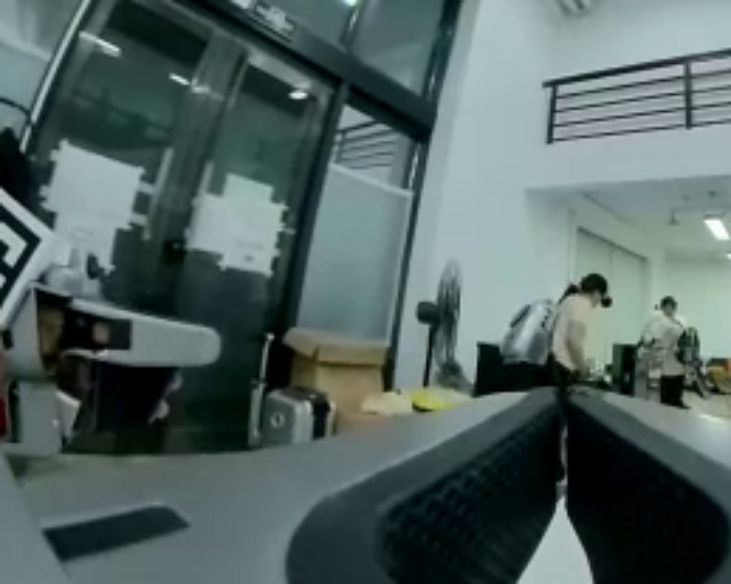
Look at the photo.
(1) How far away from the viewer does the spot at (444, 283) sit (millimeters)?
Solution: roughly 3153 millimeters
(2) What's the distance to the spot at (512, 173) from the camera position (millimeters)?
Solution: roughly 3781 millimeters
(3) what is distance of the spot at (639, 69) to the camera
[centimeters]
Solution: roughly 307.9 centimeters
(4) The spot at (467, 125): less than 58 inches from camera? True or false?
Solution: false
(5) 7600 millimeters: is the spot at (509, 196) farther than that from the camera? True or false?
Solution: false
